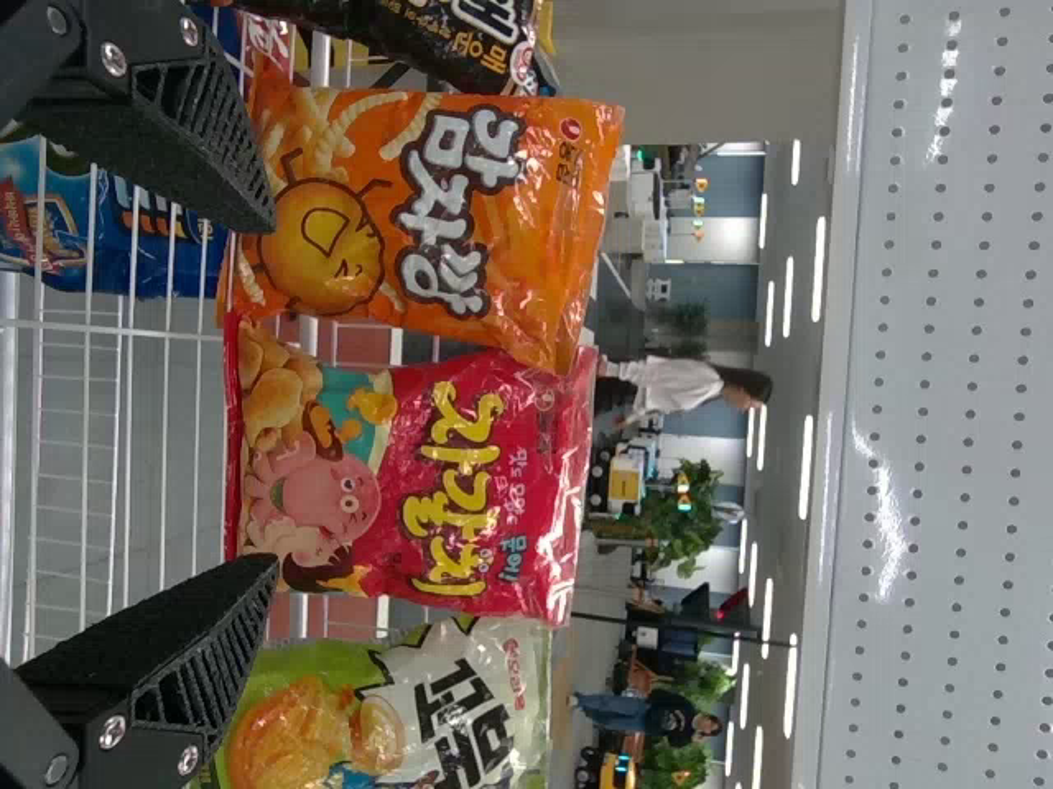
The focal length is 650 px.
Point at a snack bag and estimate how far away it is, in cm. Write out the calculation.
Position in the image: (425, 484)
Edge pixels: (230, 453), (584, 487)
Size in pixels = √((584 − 230)² + (487 − 453)²) = 356 px
Actual size ≈ 20.9 cm
Depth = focal length × actual size / size in pixels = 650 × 20.9 / 356 = 38.2 cm
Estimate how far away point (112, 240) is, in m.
0.391
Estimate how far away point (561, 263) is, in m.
0.376
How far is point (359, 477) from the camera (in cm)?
35.9
